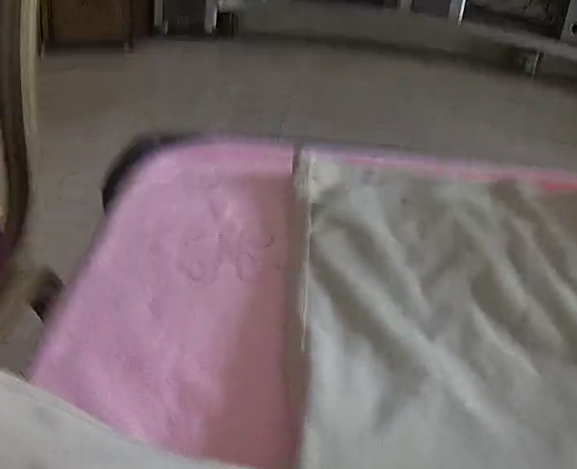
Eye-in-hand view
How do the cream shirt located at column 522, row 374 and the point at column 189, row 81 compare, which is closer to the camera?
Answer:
the cream shirt located at column 522, row 374
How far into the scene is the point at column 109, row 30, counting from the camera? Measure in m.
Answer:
2.121 m
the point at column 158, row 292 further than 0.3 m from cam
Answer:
yes
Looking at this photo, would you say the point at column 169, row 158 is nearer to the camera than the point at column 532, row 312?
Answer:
no
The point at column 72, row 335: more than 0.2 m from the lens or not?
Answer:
yes
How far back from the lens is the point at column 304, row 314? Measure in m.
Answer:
0.363 m
